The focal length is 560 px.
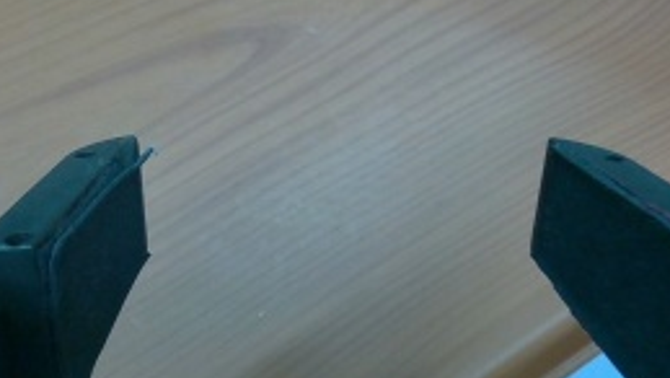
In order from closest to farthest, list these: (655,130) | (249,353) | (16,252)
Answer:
(16,252) < (249,353) < (655,130)

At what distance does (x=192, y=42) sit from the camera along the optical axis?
0.18m

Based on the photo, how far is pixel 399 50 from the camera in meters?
0.17

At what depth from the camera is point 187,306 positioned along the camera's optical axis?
0.14 meters

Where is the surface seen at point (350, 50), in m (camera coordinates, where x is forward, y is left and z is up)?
(0.173, -0.005, 0.043)

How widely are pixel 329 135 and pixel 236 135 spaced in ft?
0.09

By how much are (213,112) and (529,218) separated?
0.09 metres

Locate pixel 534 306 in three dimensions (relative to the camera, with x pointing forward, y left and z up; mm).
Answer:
(138, -46, -27)

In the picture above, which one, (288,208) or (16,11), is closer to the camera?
(288,208)

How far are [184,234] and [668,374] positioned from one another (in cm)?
10.9

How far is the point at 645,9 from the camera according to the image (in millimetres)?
178

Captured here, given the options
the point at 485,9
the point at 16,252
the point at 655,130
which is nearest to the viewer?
the point at 16,252

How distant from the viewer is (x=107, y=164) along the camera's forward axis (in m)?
0.08

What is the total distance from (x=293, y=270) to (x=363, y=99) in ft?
0.18

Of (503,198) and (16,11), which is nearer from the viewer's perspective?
(503,198)

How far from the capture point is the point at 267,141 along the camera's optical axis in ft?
0.52

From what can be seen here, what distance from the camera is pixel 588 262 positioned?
0.09 m

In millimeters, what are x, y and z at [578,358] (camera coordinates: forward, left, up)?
(127, -51, -36)

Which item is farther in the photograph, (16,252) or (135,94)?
(135,94)

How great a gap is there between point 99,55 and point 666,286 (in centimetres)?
16.4

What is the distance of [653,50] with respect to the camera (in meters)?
0.17

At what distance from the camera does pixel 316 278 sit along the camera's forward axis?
0.14 m
